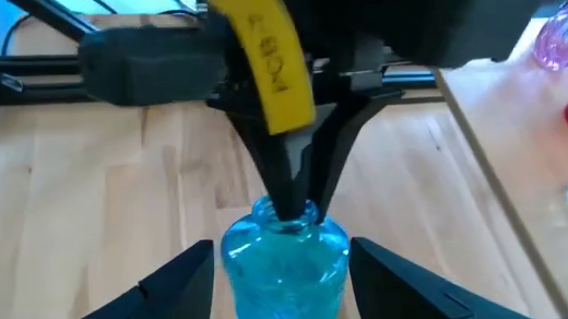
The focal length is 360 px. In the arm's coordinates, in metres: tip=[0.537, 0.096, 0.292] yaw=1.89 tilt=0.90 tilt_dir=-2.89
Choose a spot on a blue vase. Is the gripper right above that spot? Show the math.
Blue vase: pixel (284, 256)
Spot straight below the gripper: (258, 308)
Gap right in the image ≈ 0.011 m
Gap up in the image ≈ 0.022 m
Image right, in the arm's axes = (cos(yaw), sin(yaw)) = (cos(1.89), sin(1.89)) = (-0.314, 0.949)
Image up, in the arm's axes = (-sin(yaw), cos(yaw)) = (-0.949, -0.314)
Move = gap right × image right + gap up × image up = 0.011 × (-0.314, 0.949) + 0.022 × (-0.949, -0.314) = (-0.024, 0.004) m
Goal = tip + move = (0.537, 0.096) + (-0.024, 0.004) = (0.513, 0.100) m
Distance to move = √((-0.024)² + 0.004²) = 0.024 m
Lined up (within 0.02 m)? 0.024 ≥ 0.02, so no
